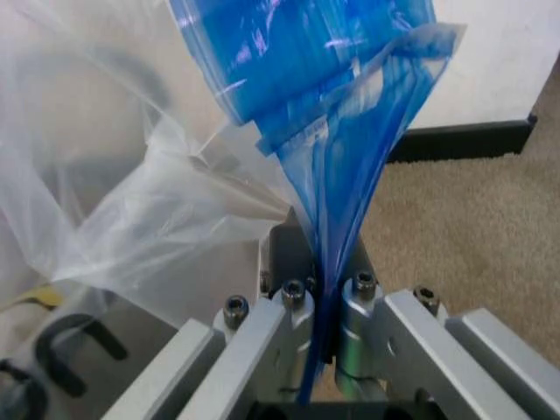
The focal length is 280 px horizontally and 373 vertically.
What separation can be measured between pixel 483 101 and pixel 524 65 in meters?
0.056

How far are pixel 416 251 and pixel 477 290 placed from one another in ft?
0.256

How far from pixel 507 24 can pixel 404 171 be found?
193 mm

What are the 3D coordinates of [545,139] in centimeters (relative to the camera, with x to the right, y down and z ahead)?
(45.2, -9.3, 47.5)

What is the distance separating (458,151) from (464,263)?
167 millimetres

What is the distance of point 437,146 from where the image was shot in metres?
0.469

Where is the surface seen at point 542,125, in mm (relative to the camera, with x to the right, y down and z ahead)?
(465, -116, 495)

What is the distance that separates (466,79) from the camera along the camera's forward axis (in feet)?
1.355

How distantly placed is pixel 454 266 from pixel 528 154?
234 mm

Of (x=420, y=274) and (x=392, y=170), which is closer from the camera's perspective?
(x=420, y=274)

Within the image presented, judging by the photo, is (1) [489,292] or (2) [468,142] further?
(2) [468,142]

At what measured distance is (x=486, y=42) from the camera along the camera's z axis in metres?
0.382

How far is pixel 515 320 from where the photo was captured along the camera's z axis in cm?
33.6

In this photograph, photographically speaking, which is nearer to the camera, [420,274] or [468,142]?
[420,274]

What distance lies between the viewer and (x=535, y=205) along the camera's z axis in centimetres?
41.0

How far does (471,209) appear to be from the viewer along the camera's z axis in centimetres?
42.3

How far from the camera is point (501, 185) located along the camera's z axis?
1.440 ft

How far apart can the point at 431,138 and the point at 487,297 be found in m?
0.203

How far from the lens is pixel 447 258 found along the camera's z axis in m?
0.386

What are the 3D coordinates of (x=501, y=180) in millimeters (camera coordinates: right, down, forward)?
(354, -39, 445)

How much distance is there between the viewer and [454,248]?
39.4 centimetres
